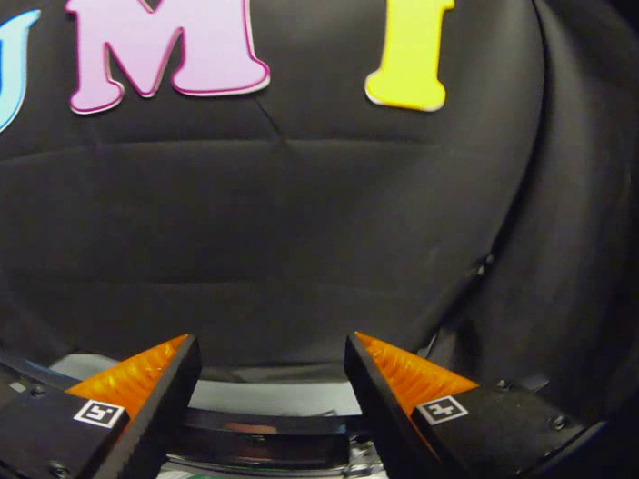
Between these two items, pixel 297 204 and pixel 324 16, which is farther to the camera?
pixel 297 204

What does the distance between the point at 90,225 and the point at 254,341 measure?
55.0cm

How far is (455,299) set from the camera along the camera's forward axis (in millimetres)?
784

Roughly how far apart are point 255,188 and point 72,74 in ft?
1.464

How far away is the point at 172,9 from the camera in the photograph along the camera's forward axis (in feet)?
0.892

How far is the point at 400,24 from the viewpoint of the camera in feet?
1.188

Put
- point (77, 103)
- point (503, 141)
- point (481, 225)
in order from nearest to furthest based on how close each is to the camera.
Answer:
point (77, 103) < point (503, 141) < point (481, 225)

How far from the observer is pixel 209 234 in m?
0.557

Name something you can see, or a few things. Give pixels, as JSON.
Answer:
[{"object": "washing machine", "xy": [267, 402]}, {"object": "dark band", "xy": [267, 443]}]

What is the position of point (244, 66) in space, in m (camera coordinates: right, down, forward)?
(-0.108, -0.313, 0.375)

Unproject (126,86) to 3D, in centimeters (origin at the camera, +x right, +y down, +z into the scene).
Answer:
(-31.4, -29.2, 34.4)

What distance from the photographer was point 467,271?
0.746 m

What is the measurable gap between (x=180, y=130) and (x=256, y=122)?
0.436 ft

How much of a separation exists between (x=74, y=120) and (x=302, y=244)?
545mm

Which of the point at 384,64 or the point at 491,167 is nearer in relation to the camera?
the point at 384,64

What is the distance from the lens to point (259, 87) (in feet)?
1.325

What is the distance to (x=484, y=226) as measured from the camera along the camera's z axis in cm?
69.0

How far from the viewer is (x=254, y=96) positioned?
41.2cm
